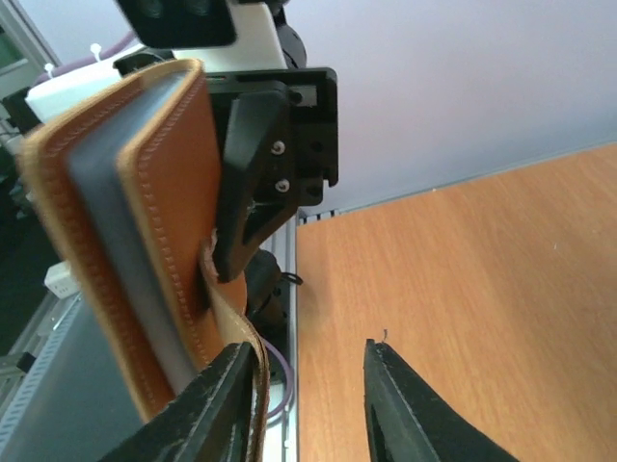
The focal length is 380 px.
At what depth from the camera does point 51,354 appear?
691 mm

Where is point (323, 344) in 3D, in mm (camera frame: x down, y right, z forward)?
(165, 25, 540)

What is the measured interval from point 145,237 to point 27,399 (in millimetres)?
751

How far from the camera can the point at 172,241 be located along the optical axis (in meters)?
0.092

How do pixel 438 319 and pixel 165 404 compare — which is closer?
pixel 165 404

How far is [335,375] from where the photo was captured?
0.498 meters

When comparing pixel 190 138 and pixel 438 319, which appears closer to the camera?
pixel 190 138

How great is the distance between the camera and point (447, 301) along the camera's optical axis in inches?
20.87

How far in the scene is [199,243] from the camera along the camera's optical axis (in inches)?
4.52

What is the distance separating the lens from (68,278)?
78.5 centimetres

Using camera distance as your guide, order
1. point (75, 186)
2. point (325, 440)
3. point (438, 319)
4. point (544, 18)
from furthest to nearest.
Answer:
point (544, 18), point (438, 319), point (325, 440), point (75, 186)

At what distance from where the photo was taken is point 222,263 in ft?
0.444

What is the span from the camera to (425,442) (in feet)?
0.172

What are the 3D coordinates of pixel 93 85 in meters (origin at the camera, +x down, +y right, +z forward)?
(-0.126, -0.186, 0.330)

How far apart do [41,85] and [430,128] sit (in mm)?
608

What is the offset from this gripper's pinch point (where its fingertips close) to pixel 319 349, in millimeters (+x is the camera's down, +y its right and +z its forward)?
(138, 19, 440)

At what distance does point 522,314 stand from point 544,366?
72 mm

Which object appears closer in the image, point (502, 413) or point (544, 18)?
point (502, 413)

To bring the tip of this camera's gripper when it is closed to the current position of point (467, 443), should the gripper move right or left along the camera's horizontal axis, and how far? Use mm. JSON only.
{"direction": "right", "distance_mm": 21}

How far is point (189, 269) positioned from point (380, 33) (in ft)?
2.038

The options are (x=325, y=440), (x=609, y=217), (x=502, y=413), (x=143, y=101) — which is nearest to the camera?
(x=143, y=101)

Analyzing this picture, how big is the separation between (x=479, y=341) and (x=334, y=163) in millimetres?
383

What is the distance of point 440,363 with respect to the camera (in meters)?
0.468

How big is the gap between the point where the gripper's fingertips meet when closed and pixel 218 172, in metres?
0.079

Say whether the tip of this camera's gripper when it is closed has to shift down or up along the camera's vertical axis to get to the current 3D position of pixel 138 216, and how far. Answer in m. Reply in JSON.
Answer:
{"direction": "up", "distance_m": 0.036}

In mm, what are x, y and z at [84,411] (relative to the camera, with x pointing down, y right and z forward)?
(281, -340, 575)

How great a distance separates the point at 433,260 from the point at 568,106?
413 millimetres
